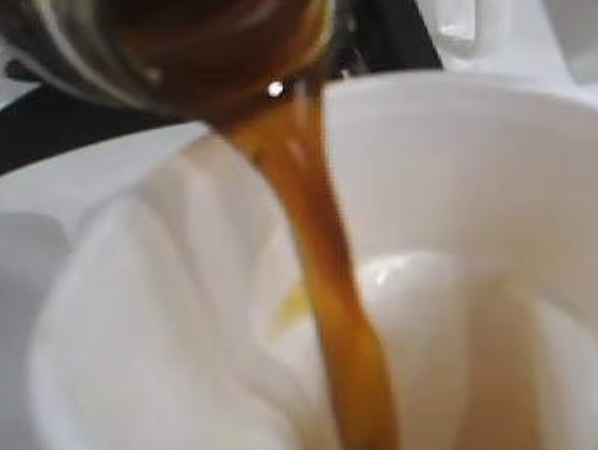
1. What is the distance between the camera and point (x=178, y=252)? (Unit: centimeters)
9.5
2. How far away from the viewer does point (x=566, y=240) sit? (Unit: centimeters)
10.0
3. Distance from camera: which is greater, point (x=90, y=187) or point (x=569, y=204)?
point (x=90, y=187)
4. Between point (x=130, y=254) and point (x=450, y=237), which is nearer the lens?
point (x=130, y=254)
5. Distance of point (x=566, y=421) from the lens? (Unit: centimeters)
10.4
6. How far apart, point to point, are point (x=90, y=187) and point (x=566, y=240)? (Unit: centimeters)
22.7
